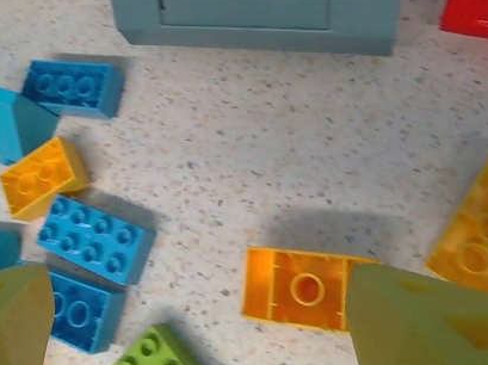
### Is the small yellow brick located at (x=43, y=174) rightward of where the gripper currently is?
no

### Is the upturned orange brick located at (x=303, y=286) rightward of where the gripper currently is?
yes

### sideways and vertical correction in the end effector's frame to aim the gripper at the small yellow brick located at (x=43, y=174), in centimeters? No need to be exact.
9 left / 9 down

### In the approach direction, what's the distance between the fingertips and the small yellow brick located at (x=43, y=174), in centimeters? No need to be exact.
17

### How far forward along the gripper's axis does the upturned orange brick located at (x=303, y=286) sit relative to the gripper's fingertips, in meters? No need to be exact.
0.08

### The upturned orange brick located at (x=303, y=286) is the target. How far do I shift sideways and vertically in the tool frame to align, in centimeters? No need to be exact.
5 right / 8 down

